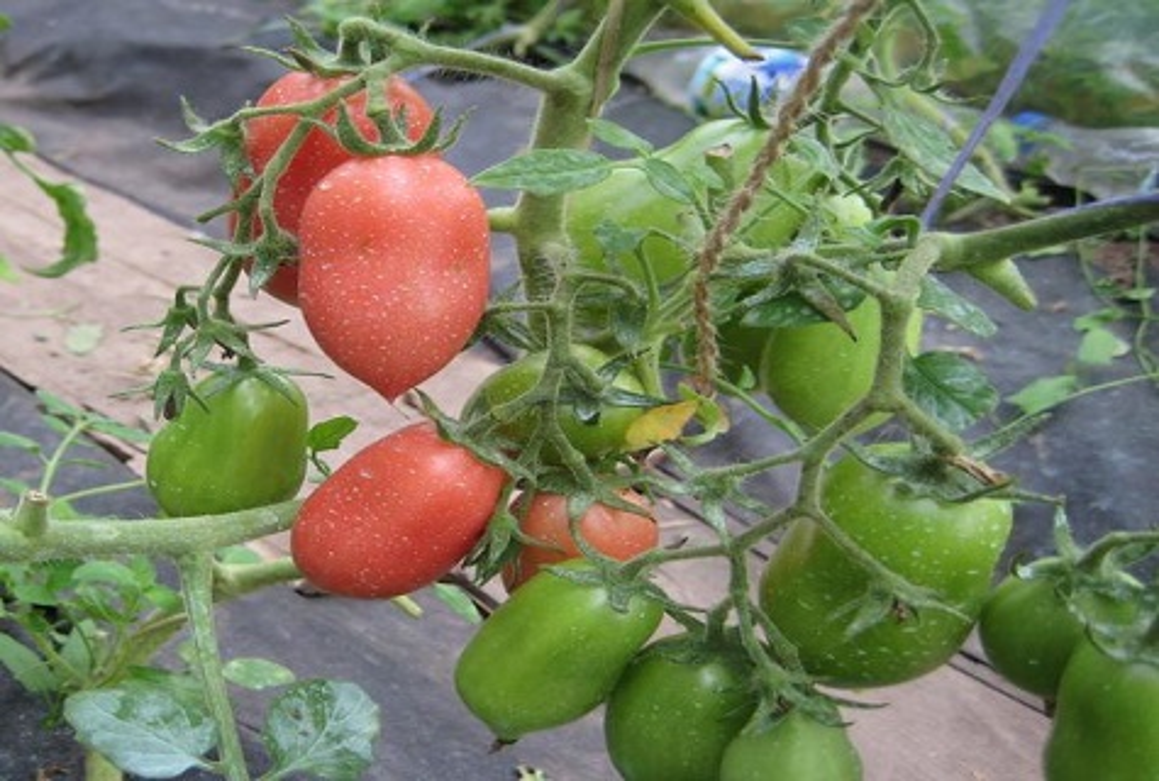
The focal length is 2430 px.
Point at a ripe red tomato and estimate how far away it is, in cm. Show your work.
Location: (394, 267)
Opposite edges: (386, 396), (401, 157)
Span in pixels = sqrt((401 - 386)^2 + (396 - 157)^2) = 239 px
Actual span: about 6.3 cm
Distance = focal length * actual span / span in pixels = 2430 * 6.3 / 239 = 64.1 cm
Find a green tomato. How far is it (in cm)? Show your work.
Location: (901, 547)
Opposite edges: (784, 633), (1006, 501)
Span in pixels = sqrt((1006 - 784)^2 + (633 - 501)^2) = 258 px
Actual span: about 6.9 cm
Distance = focal length * actual span / span in pixels = 2430 * 6.9 / 258 = 65.0 cm
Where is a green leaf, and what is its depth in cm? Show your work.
Location: (547, 172)
Opposite edges: (474, 179), (611, 167)
Span in pixels = sqrt((611 - 474)^2 + (179 - 167)^2) = 138 px
Actual span: about 3.7 cm
Distance = focal length * actual span / span in pixels = 2430 * 3.7 / 138 = 65.2 cm
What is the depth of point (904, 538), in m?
0.642
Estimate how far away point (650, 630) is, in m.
0.692
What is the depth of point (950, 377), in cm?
62.9
